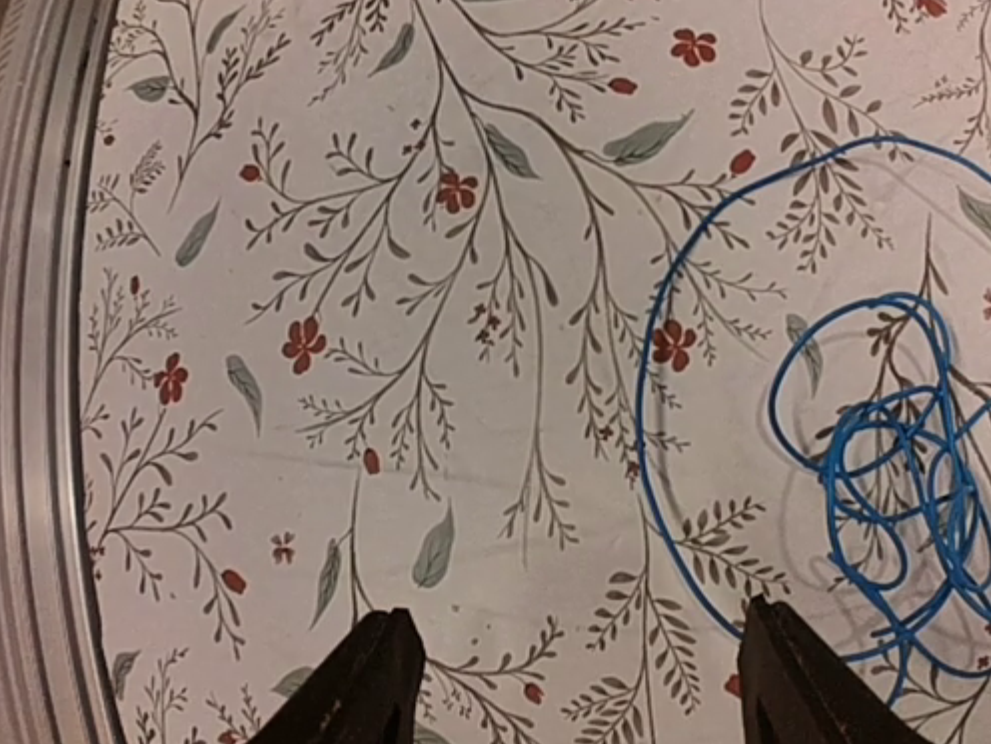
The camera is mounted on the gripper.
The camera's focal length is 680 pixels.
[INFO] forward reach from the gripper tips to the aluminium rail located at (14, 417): 13.2 cm
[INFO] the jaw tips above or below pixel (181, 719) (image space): Above
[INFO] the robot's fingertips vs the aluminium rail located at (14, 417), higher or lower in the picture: Lower
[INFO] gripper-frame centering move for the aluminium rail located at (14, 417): Left 25.7 cm, down 6.8 cm
